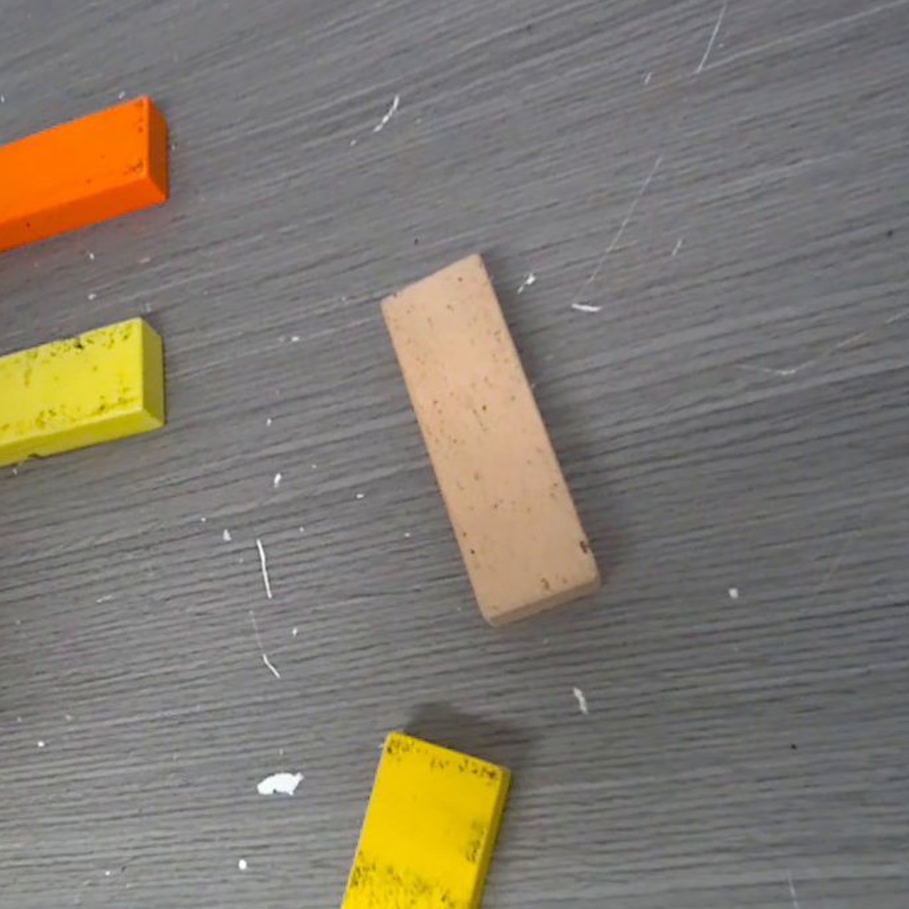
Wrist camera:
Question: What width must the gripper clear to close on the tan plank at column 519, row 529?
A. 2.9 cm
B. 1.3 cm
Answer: A

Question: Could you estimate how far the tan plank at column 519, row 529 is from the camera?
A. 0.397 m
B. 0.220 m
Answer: B

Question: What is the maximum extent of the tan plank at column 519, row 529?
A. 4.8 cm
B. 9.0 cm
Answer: B

